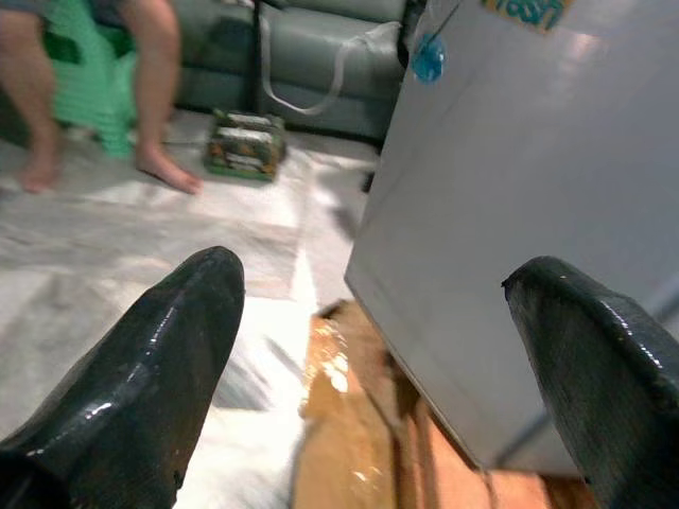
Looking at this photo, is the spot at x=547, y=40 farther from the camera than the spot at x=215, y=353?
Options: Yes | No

Yes

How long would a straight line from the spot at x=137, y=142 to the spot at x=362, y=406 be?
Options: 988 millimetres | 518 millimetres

988 millimetres

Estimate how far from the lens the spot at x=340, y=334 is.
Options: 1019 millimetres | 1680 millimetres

1019 millimetres

